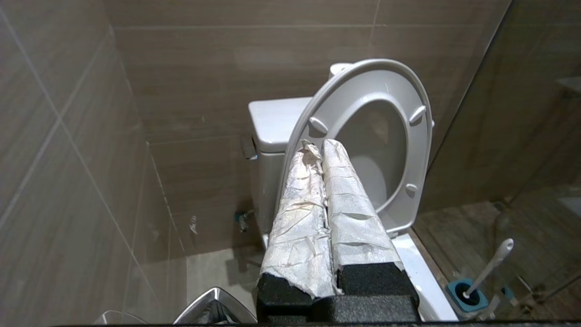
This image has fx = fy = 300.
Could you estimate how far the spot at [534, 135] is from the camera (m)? It's 1.197 m away.
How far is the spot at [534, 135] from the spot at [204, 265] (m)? About 1.471 m apart.
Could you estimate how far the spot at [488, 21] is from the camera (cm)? Looks like 82.0 cm.
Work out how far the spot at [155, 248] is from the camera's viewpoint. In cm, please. 76.2 cm.
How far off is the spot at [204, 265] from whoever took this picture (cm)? 122.2 cm, roughly.
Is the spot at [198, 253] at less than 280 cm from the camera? Yes.
